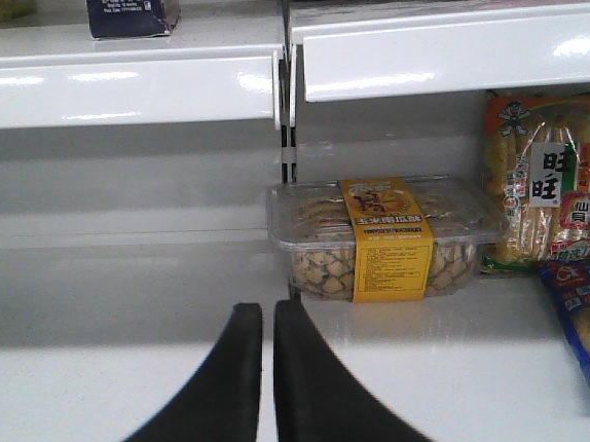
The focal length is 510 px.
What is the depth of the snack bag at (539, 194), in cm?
55.7
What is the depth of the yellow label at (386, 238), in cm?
48.9
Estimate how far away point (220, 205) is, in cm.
66.0
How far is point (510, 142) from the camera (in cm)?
55.6
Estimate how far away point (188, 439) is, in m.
0.065
